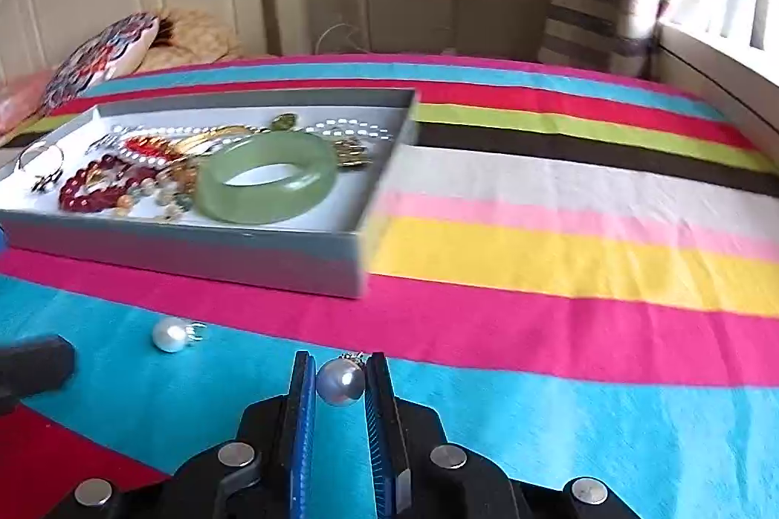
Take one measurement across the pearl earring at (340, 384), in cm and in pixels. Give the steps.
Physical span ≈ 1.3 cm
Edges: (340, 358), (340, 405)
Span in pixels = 405 - 358 = 47 px
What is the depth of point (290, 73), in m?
0.467
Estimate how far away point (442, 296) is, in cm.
18.0
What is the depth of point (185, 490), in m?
0.064
